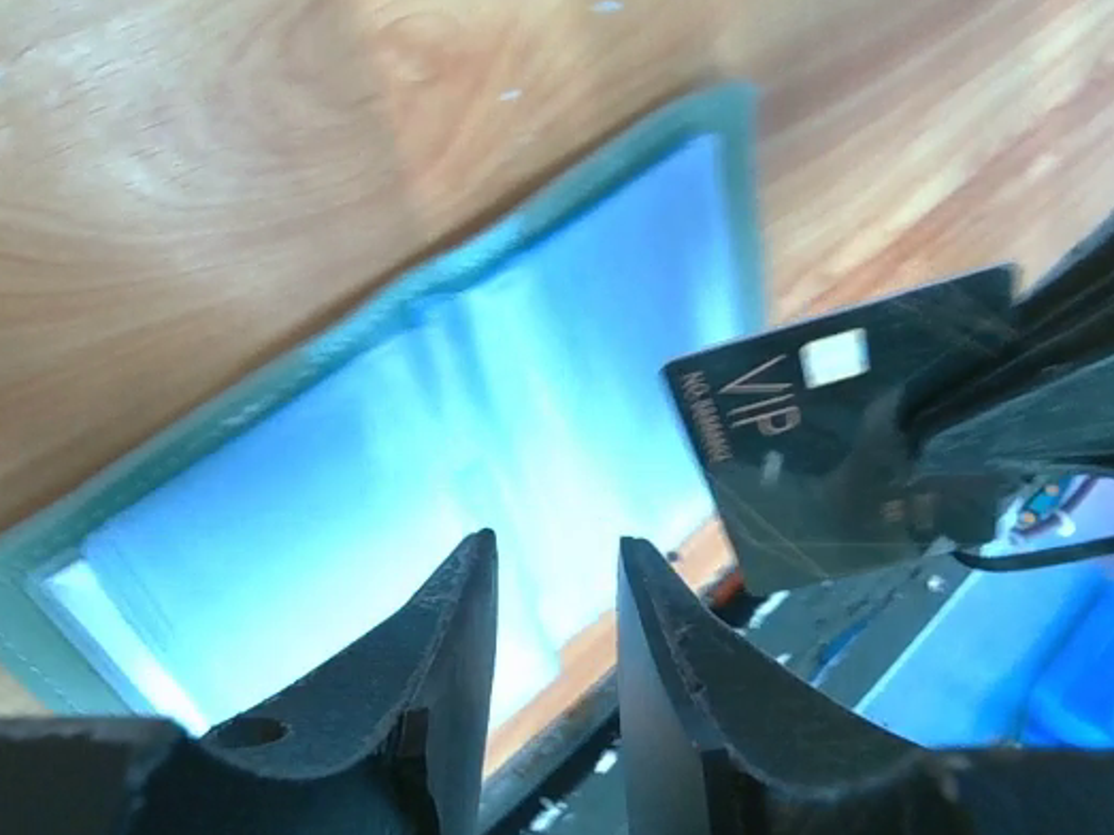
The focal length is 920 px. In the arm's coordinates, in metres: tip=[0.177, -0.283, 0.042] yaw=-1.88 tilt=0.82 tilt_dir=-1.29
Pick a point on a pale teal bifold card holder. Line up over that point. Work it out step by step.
Pale teal bifold card holder: at (469, 414)
Where the gripper would land: (453, 488)
Offset right in the image ≈ 0.004 m
Offset up in the image ≈ 0.014 m
Image right, in the arm's axes = (cos(yaw), sin(yaw)) = (cos(-1.88), sin(-1.88)) = (-0.304, -0.953)
Image up, in the arm's axes = (-sin(yaw), cos(yaw)) = (0.953, -0.304)
Move = offset right * image right + offset up * image up = 0.004 * (-0.304, -0.953) + 0.014 * (0.953, -0.304) = (0.012, -0.008) m
Goal = tip + move = (0.177, -0.283) + (0.012, -0.008) = (0.189, -0.291) m
Length of the move = sqrt(0.012^2 + (-0.008)^2) = 0.014 m
Lined up before the move (within 0.02 m)? 0.014 < 0.02, so yes
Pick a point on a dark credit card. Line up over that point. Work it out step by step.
Dark credit card: at (795, 399)
Where the gripper would land: (453, 488)
Offset right in the image ≈ 0.037 m
Offset up in the image ≈ 0.023 m
Image right, in the arm's axes = (cos(yaw), sin(yaw)) = (cos(-1.88), sin(-1.88)) = (-0.304, -0.953)
Image up, in the arm's axes = (-sin(yaw), cos(yaw)) = (0.953, -0.304)
Move = offset right * image right + offset up * image up = 0.037 * (-0.304, -0.953) + 0.023 * (0.953, -0.304) = (0.011, -0.042) m
Goal = tip + move = (0.177, -0.283) + (0.011, -0.042) = (0.188, -0.325) m
Length of the move = sqrt(0.011^2 + (-0.042)^2) = 0.043 m
Lined up before the move (within 0.02 m)? 0.043 >= 0.02, so no
